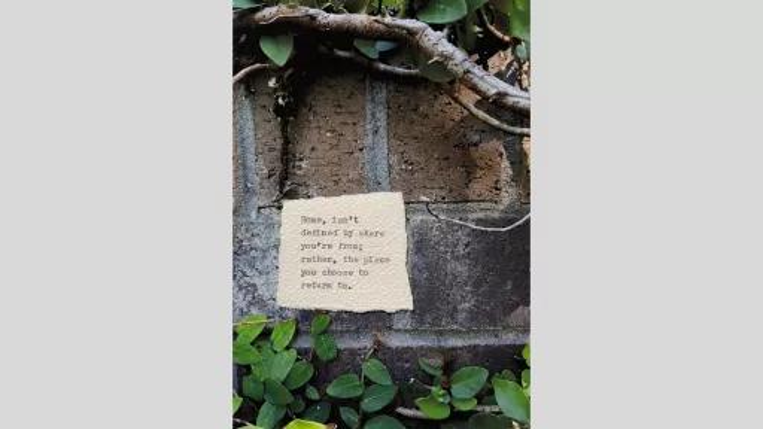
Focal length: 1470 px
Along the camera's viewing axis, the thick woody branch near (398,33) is 70.3 centimetres out.
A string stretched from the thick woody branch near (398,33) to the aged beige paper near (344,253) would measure 10.9 centimetres.
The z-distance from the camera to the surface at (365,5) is 70.6 centimetres.
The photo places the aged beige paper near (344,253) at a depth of 71.3 centimetres.
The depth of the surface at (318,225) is 71.5 centimetres.
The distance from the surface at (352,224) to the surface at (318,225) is 1.7 centimetres.
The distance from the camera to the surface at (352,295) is 71.6 centimetres.
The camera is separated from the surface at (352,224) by 71.3 centimetres.
